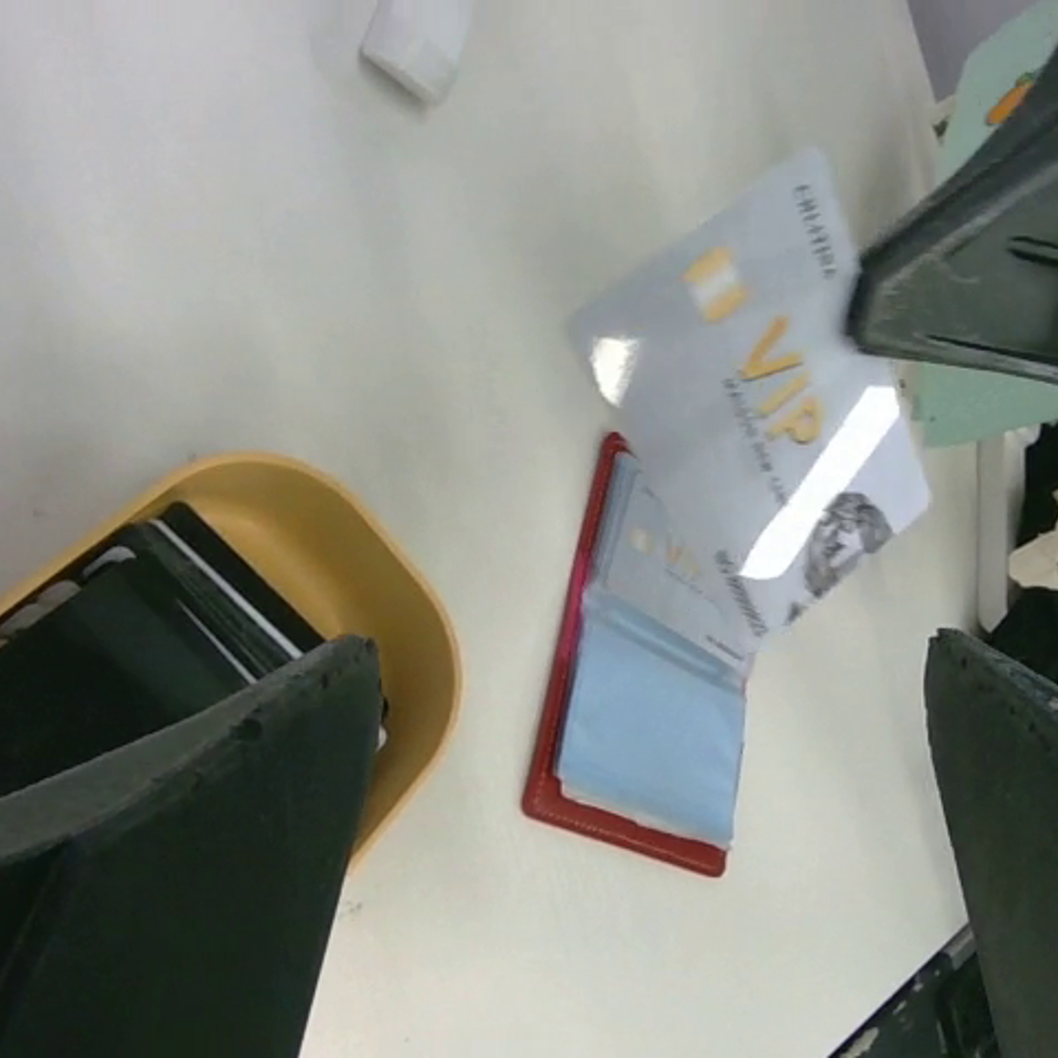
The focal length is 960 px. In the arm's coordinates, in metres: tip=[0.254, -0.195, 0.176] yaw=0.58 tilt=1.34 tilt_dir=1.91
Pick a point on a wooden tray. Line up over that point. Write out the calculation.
Wooden tray: pixel (298, 527)
Going straight down, the gripper lands at: (225, 757)
Offset right in the image ≈ 0.004 m
Offset up in the image ≈ 0.063 m
Image right, in the arm's axes = (cos(yaw), sin(yaw)) = (cos(0.58), sin(0.58)) = (0.836, 0.548)
Image up, in the arm's axes = (-sin(yaw), cos(yaw)) = (-0.548, 0.836)
Move = offset right · image right + offset up · image up = 0.004 · (0.836, 0.548) + 0.063 · (-0.548, 0.836) = (-0.031, 0.055) m
New position = tip + move = (0.254, -0.195) + (-0.031, 0.055) = (0.223, -0.140) m
Distance to move = √((-0.031)² + 0.055²) = 0.063 m
Lined up before moving (within 0.02 m)? 0.063 ≥ 0.02, so no
